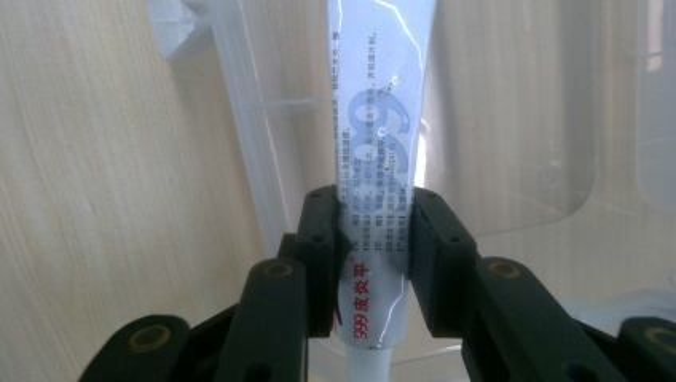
How much is the distance from the white ointment tube at pixel [377, 152] to the surface at [104, 269]?
Answer:
202 mm
Camera distance of the white ointment tube at pixel [377, 152]?
Answer:
83 mm
Let me check the distance from the surface at [383, 158] to the surface at [29, 306].
Answer:
247 mm
